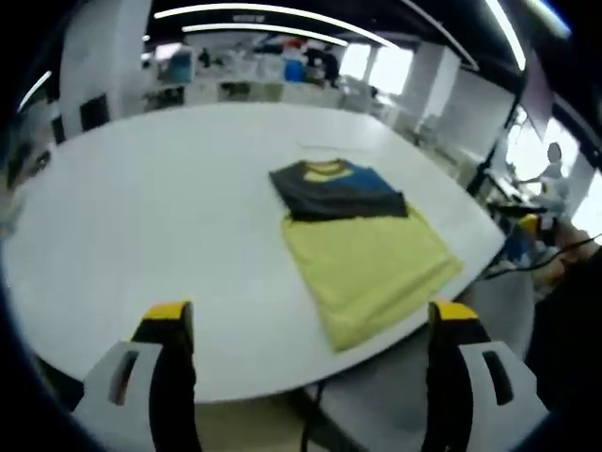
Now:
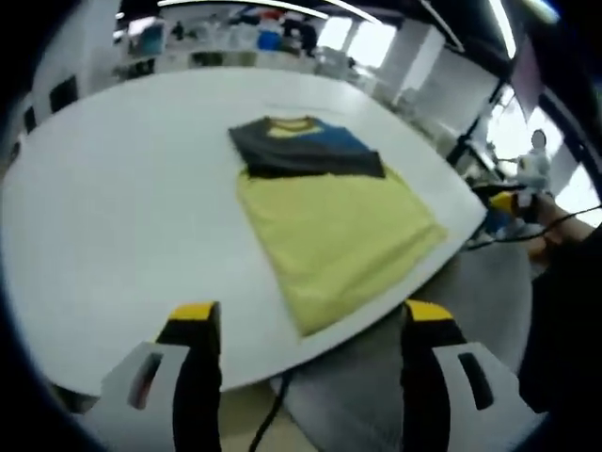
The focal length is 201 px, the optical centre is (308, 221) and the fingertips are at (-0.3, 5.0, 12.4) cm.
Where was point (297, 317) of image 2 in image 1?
[332, 337]
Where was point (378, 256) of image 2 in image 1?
[399, 289]
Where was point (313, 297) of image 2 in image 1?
[345, 321]
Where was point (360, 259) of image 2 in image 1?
[384, 292]
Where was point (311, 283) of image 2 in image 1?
[344, 311]
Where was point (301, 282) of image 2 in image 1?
[336, 310]
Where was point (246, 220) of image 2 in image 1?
[292, 261]
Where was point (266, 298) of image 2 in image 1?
[306, 322]
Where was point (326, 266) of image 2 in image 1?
[356, 297]
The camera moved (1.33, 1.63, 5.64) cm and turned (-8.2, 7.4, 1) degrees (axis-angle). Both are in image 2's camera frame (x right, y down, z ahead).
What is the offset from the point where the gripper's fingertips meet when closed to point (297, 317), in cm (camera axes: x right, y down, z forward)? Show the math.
Same point in image 1: (332, 337)
Lens distortion: too large to triangulate
Estimated depth ≈ 19.1 cm
Right of the camera ≈ -1.1 cm
Down from the camera ≈ 9.9 cm
From the fingertips = (right, down, depth) − fingertips = (-1.1, 9.9, 19.1) − (-0.3, 5.0, 12.4) = (-0.8, 4.9, 6.7) cm
Between the fingers? no
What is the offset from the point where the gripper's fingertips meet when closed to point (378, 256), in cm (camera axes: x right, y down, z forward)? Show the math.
Same point in image 1: (399, 289)
Lens distortion: too large to triangulate
Estimated depth ≈ 26.9 cm
Right of the camera ≈ 9.9 cm
Down from the camera ≈ 5.0 cm
From the fingertips = (right, down, depth) − fingertips = (9.9, 5.0, 26.9) − (-0.3, 5.0, 12.4) = (10.2, 0.0, 14.5) cm
Between the fingers? no
